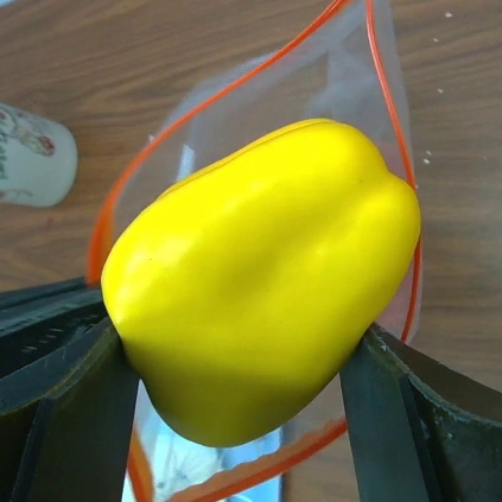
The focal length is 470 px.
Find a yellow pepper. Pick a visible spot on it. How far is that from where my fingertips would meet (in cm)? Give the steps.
Where the fingertips would meet: at (241, 315), depth ≈ 14.9 cm
Yellow pepper: at (251, 278), depth ≈ 11.1 cm
Ahead = object depth - fingertip depth = 11.1 - 14.9 = -3.8 cm
Right of the fingertips ≈ 0.3 cm
Down from the fingertips ≈ -1.3 cm
Distance = sqrt(ahead^2 + right^2 + down^2) = sqrt((-3.8)^2 + 0.3^2 + (-1.3)^2) = 4.0 cm
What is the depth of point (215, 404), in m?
0.122
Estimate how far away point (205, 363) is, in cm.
11.5
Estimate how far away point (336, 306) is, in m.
0.115
